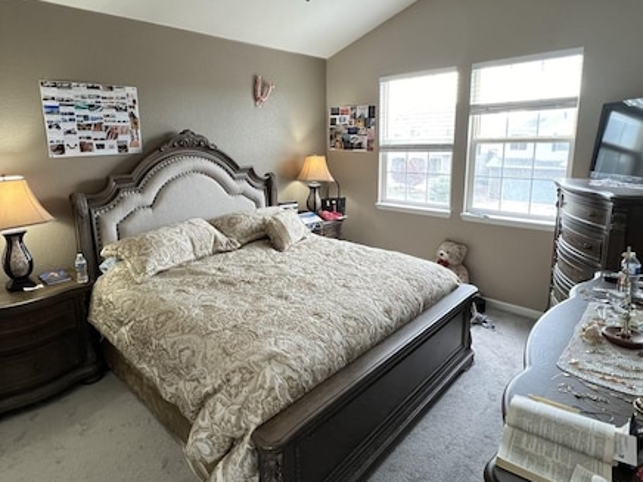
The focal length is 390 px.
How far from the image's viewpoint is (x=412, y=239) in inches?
172

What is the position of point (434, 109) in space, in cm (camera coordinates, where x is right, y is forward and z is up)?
(114, 396, 136)

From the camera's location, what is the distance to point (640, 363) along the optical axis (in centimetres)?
140

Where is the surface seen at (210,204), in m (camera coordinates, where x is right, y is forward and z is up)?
(-1.03, 3.56, 0.36)

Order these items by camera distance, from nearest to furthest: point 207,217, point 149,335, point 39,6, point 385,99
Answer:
point 149,335 → point 39,6 → point 207,217 → point 385,99

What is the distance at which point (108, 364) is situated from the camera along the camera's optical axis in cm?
287

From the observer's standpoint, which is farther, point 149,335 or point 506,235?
point 506,235

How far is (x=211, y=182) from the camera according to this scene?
3.56 metres

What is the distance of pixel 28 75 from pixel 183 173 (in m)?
1.28

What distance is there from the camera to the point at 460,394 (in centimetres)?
267

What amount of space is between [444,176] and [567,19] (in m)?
1.63

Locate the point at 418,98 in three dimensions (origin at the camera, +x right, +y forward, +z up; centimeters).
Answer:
(100, 404, 151)

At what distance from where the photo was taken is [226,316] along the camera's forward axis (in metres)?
2.03

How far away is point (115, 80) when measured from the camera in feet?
9.56

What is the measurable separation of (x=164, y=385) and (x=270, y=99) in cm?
308

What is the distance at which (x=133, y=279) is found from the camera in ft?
8.42

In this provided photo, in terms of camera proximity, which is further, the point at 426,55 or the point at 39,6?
the point at 426,55

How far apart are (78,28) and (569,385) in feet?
11.5

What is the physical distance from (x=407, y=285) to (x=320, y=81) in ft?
10.1

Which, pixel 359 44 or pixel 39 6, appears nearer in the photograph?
pixel 39 6

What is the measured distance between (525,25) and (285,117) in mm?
2388

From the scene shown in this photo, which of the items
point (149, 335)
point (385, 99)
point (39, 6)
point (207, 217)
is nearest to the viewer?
point (149, 335)

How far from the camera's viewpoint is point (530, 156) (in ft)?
11.5
